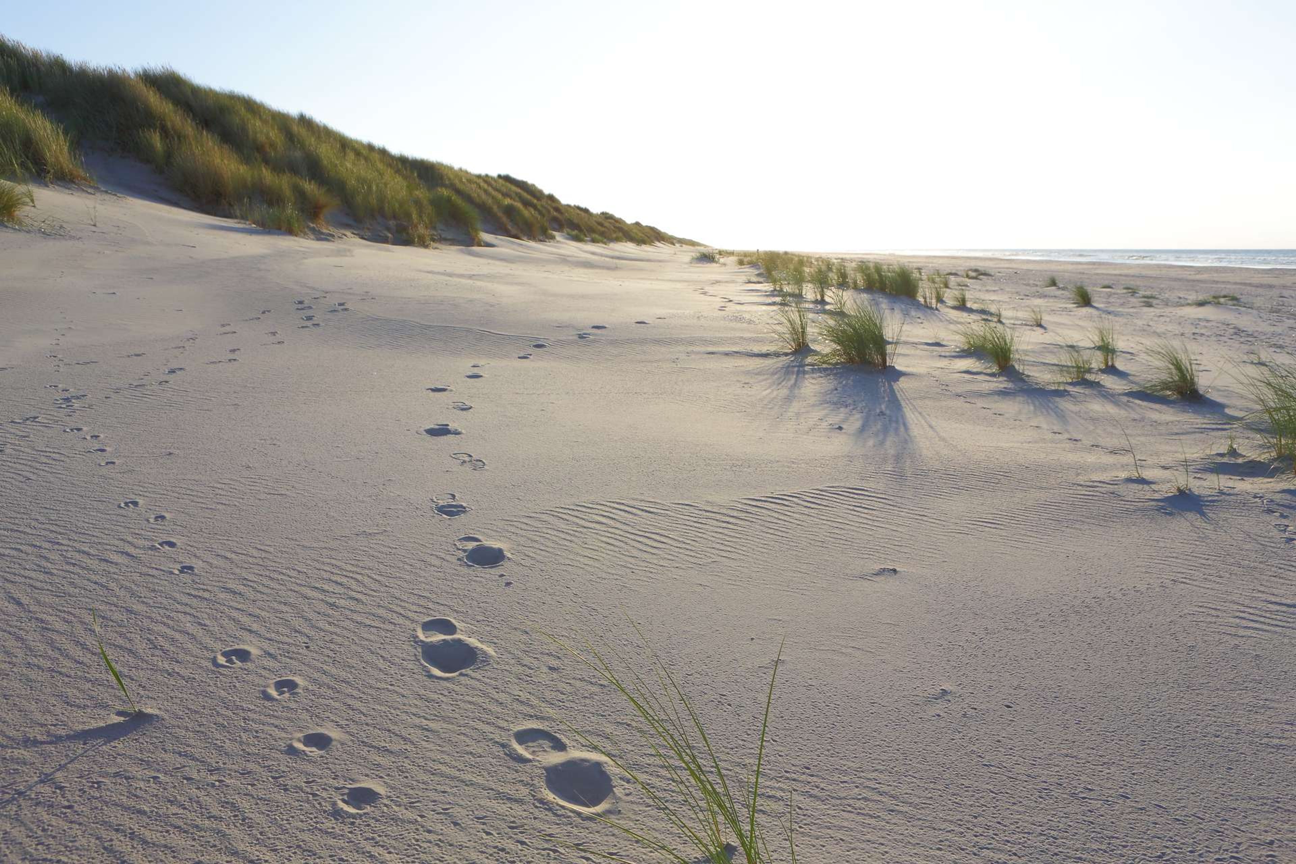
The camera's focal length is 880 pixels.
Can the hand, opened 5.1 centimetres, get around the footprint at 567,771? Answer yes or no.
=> no
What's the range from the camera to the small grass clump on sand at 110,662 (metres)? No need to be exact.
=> Measured from the camera, the small grass clump on sand at 110,662 is 1.98 metres away.
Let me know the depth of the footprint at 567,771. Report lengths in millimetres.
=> Looking through the camera, the footprint at 567,771 is about 1828 millimetres away.
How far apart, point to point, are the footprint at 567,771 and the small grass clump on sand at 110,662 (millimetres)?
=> Taking depth into account, the footprint at 567,771 and the small grass clump on sand at 110,662 are 1071 millimetres apart.
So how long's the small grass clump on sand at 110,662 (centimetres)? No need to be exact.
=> Measured along its longest side, the small grass clump on sand at 110,662 is about 26 centimetres.
